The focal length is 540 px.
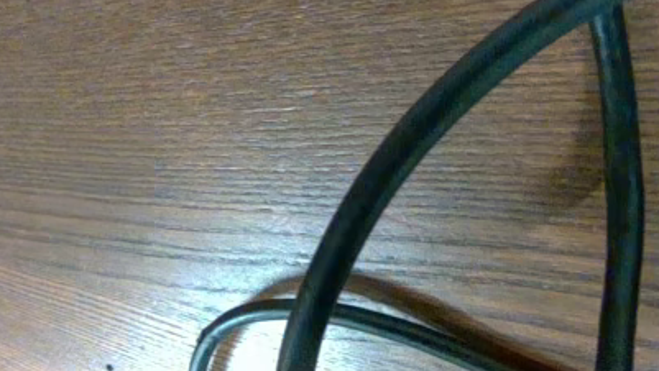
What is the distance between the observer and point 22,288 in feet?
0.756

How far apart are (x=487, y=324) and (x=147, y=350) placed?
12.9 centimetres

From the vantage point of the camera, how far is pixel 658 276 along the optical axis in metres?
0.097

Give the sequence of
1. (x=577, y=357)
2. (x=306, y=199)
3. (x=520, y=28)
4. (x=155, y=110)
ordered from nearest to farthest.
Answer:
(x=520, y=28)
(x=577, y=357)
(x=306, y=199)
(x=155, y=110)

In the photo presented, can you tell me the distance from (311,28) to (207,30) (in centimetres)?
3.3

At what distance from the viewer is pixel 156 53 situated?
6.11 inches

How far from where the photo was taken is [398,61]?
0.381ft

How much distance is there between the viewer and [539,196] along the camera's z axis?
0.106 meters

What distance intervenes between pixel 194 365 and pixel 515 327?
10.6 centimetres

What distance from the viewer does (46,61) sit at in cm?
18.4

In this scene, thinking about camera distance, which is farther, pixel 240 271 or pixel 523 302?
pixel 240 271

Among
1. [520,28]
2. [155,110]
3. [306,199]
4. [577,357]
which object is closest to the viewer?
[520,28]

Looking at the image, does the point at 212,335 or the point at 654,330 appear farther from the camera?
the point at 212,335

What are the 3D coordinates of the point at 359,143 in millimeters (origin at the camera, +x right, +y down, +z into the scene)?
(7, -10, 126)

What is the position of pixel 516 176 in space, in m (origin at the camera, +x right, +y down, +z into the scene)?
(0.039, -0.002, 0.107)

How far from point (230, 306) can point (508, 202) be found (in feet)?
0.301

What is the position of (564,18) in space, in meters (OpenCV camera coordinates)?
(0.038, -0.027, 0.084)

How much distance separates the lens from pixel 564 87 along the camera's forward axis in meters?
0.099

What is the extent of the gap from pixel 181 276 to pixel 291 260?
0.152 feet

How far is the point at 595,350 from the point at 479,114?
5.5 centimetres

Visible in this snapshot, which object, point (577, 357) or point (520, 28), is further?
point (577, 357)

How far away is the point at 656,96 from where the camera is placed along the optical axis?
9.1cm

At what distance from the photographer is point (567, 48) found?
0.319 feet
